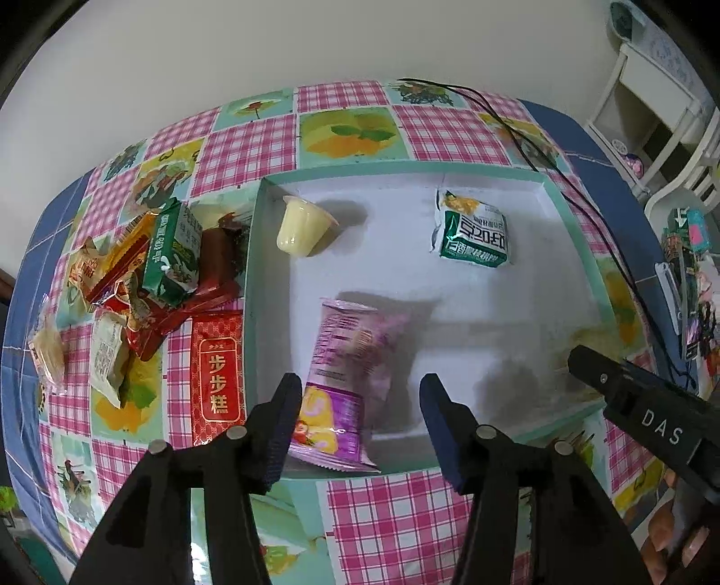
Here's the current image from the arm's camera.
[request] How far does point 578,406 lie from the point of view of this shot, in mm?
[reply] approximately 166 millimetres
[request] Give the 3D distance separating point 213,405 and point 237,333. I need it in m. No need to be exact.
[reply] approximately 0.05 metres
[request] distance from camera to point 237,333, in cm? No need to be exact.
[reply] approximately 18 centimetres
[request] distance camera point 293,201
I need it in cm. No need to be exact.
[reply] approximately 19 centimetres
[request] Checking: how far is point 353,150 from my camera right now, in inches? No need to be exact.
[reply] approximately 10 inches
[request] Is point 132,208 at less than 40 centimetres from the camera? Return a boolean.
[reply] true
